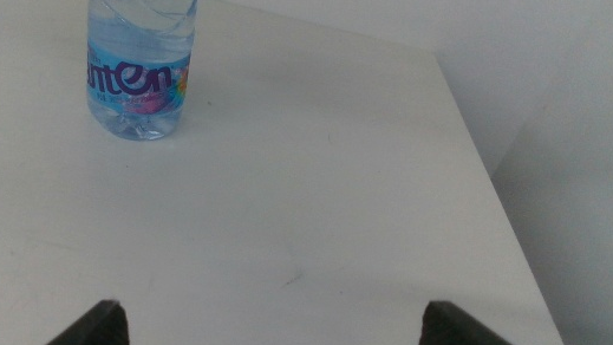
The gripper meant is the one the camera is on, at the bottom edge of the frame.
The in-plane displacement between the gripper axis and the bottle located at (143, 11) amounts to 7 centimetres left and 6 centimetres up.
The gripper's remaining advance to be level with the bottle is 24 centimetres.
